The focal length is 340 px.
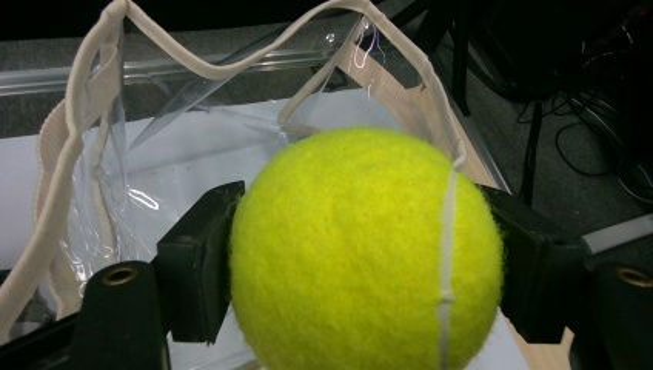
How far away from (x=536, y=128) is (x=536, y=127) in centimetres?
1.0

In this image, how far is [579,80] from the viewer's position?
143.9 centimetres

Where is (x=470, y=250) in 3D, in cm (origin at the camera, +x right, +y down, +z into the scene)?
(2.7, 1.2, 6.3)

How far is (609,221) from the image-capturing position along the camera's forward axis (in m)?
1.270

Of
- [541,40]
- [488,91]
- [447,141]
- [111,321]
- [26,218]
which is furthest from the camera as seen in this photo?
[488,91]

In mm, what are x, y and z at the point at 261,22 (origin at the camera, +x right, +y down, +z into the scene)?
(-232, -579, 1191)

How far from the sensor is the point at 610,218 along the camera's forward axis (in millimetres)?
1279

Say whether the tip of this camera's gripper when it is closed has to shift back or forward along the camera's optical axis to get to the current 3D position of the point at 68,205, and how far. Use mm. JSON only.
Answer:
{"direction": "forward", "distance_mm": 20}

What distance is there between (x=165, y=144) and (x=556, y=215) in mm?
1363

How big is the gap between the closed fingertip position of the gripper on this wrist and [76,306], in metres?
0.130

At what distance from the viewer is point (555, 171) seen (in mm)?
1327

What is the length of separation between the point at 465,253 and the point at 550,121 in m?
1.707

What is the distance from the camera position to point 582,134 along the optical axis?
4.753 ft

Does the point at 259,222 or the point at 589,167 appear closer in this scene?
the point at 259,222

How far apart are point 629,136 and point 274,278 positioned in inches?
75.26

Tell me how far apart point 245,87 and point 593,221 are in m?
1.423

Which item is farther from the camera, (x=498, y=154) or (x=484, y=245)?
(x=498, y=154)

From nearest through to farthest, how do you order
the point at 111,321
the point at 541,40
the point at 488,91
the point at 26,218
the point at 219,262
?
the point at 111,321
the point at 219,262
the point at 26,218
the point at 541,40
the point at 488,91

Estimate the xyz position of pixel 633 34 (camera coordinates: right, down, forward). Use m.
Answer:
(1.291, -0.629, 1.400)

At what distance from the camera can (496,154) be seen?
1.311 m

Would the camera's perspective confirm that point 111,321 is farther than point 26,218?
No

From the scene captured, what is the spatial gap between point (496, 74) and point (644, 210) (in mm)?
796

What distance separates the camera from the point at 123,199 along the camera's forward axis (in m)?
0.333

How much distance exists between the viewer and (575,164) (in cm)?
136.6

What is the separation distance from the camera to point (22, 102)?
1063 mm

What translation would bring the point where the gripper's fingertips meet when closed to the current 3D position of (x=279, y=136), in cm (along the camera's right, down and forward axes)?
(-6.3, -6.2, 27.6)

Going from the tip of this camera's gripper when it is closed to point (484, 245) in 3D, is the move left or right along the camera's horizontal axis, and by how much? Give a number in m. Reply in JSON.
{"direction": "right", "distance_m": 0.022}
